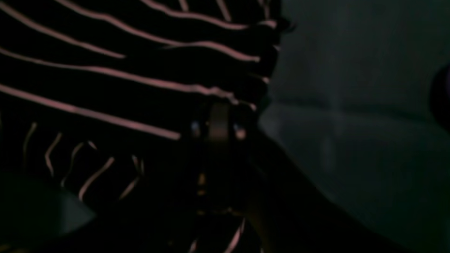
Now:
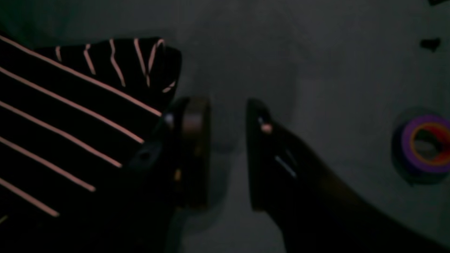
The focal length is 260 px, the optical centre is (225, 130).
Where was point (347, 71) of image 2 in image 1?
[385, 3]
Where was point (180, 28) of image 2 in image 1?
out of view
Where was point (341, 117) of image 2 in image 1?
[376, 56]
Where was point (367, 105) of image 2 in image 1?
[406, 43]
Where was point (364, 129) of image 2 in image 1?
[401, 71]
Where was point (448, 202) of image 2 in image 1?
out of view
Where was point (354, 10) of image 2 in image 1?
out of view
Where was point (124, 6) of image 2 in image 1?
out of view
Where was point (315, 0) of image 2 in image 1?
out of view
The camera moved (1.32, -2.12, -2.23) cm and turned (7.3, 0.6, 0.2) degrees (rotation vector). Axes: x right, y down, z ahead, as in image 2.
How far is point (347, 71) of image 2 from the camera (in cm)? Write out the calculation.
Match in image 1: (385, 3)
Lens distortion: small
Corrected for the turn = (385, 3) rotated by (-7.3, -0.6, -0.2) degrees = (373, 42)
Parallax in y = 42 - 71 = -29 px
Pixels from centre = 42 - 130 = -88 px
Depth = (focal length · move down - pixels from centre · move ahead) / parallax = (260 · (-2.12) - (-88) · (-2.23)) / (-29) = (-551.2 - 196.24) / (-29) = -747.44 / (-29) = 25.8 cm
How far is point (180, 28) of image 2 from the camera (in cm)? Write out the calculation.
Match in image 1: out of view, so can't triangulate
Estimated depth ≈ 26.2 cm
